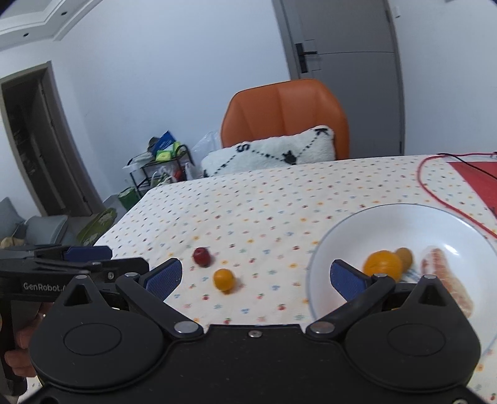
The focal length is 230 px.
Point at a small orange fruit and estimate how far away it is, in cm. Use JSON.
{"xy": [223, 278], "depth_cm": 24.4}
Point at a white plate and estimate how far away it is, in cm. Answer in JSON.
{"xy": [416, 227], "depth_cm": 22.6}
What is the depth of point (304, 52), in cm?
142.3
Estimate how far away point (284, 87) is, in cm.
85.5
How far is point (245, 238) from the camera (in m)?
0.32
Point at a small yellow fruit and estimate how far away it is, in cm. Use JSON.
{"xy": [404, 253], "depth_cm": 19.3}
